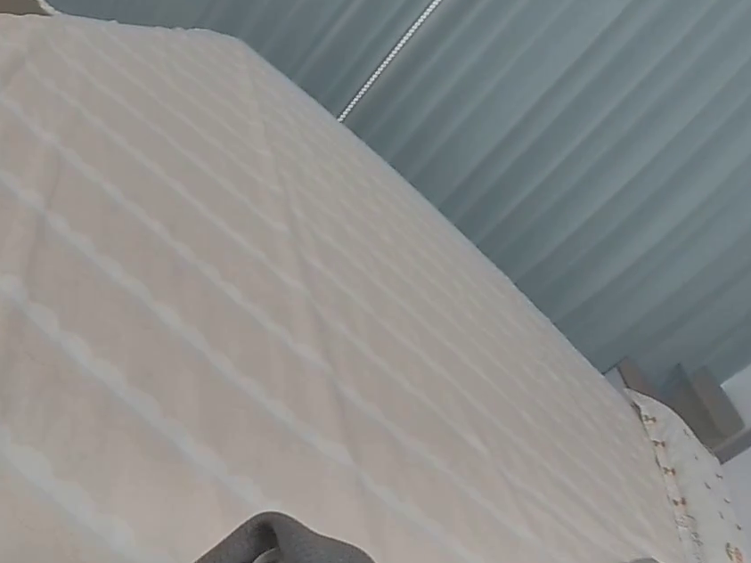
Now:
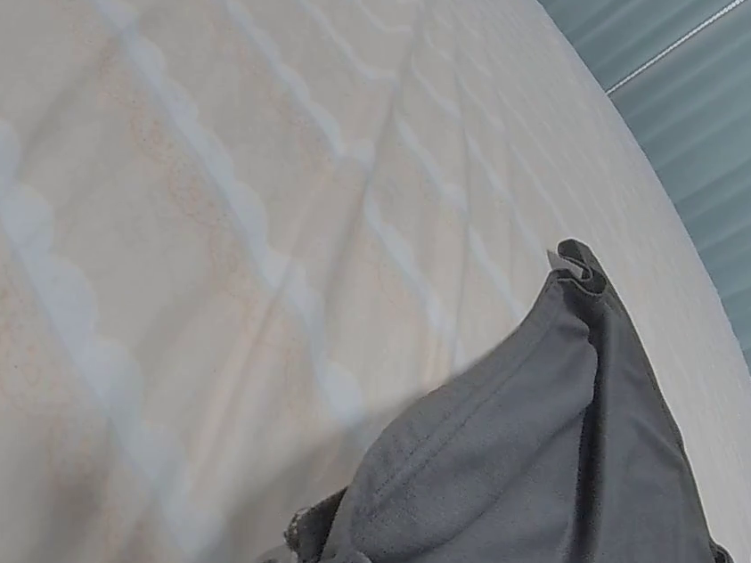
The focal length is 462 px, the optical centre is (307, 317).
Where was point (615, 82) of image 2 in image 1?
[353, 97]
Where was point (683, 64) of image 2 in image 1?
[417, 59]
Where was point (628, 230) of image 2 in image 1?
[316, 304]
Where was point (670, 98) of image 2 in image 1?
[412, 97]
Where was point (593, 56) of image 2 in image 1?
[325, 77]
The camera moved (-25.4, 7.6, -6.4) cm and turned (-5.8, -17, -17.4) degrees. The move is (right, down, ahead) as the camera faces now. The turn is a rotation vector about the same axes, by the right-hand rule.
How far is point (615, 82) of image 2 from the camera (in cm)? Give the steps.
In image 1: (353, 97)
Lens distortion: too large to triangulate
Depth by eye ≈ 119.0 cm
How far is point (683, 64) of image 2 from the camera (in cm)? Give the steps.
In image 1: (417, 59)
Lens distortion: too large to triangulate
Depth by eye ≈ 103.0 cm
